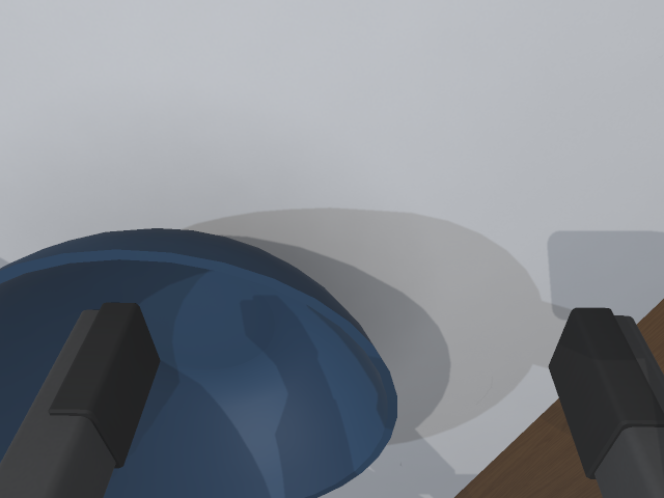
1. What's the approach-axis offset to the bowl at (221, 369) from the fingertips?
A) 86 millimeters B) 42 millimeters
B
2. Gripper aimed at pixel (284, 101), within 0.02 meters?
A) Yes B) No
B
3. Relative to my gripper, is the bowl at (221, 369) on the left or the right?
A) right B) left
B
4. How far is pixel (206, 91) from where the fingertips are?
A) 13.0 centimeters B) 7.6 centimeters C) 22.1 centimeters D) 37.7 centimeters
B
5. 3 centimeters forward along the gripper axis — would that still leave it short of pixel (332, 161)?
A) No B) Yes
B
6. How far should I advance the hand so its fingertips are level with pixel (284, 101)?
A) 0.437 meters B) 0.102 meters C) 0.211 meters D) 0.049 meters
D
